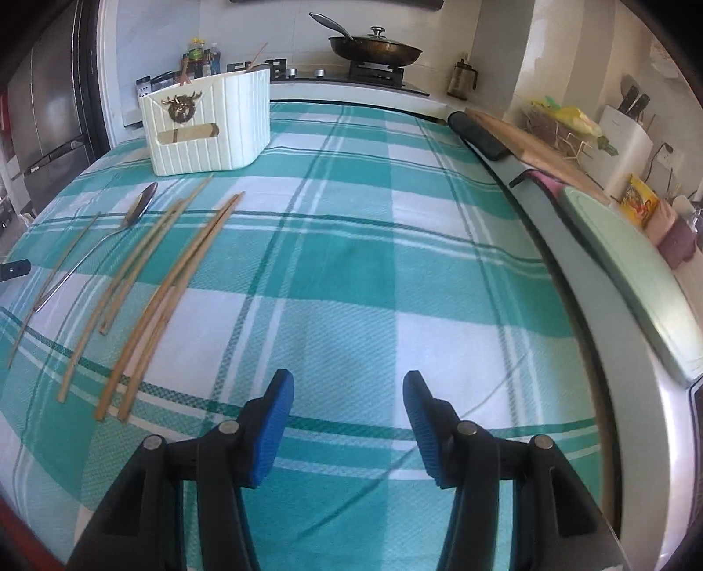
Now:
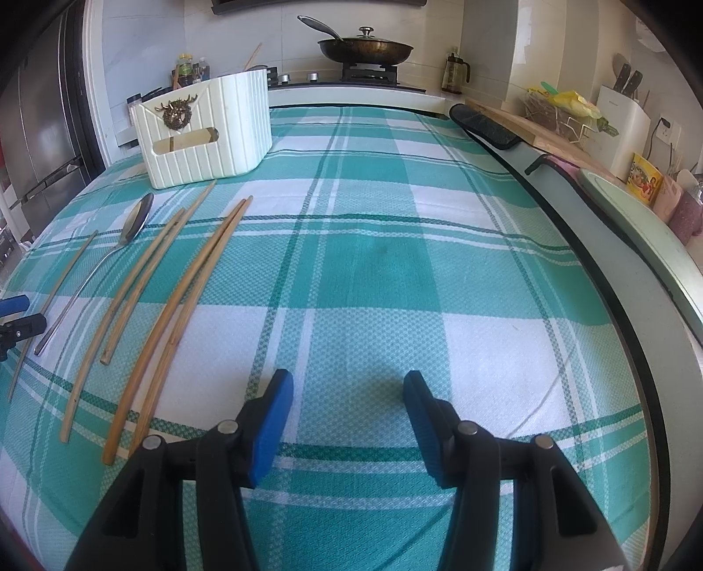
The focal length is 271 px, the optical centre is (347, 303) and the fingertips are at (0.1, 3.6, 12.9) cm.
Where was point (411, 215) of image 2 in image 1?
[386, 219]
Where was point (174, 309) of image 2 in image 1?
[166, 290]
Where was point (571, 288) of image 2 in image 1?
[534, 300]
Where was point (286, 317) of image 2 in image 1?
[260, 304]
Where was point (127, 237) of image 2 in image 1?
[128, 221]
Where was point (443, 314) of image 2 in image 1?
[397, 312]
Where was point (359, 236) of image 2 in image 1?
[334, 236]
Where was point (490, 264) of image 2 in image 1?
[454, 271]
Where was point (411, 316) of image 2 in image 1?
[368, 312]
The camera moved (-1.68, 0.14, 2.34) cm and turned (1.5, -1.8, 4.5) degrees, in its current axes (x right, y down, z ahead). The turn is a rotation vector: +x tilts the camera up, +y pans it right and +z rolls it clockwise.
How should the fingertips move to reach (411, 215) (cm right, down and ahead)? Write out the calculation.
Same point in image 1: (386, 219)
Lens distortion: too large to triangulate
Depth by eye ≈ 21.9 cm
Right of the camera ≈ 5.5 cm
Down from the camera ≈ -7.6 cm
Offset = (right, down, depth) - fingertips = (5.5, -7.6, 21.9) - (0.1, 3.6, 12.9) = (5.4, -11.2, 9.0) cm
If I closed now, would that point be between the fingertips? no
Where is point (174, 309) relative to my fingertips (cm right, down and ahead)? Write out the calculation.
Same point in image 1: (166, 290)
Lens distortion: too large to triangulate
Depth by eye ≈ 14.8 cm
Right of the camera ≈ -11.1 cm
Down from the camera ≈ 0.4 cm
Offset = (right, down, depth) - fingertips = (-11.1, 0.4, 14.8) - (0.1, 3.6, 12.9) = (-11.2, -3.2, 1.9) cm
If I closed now, would that point be between the fingertips? no
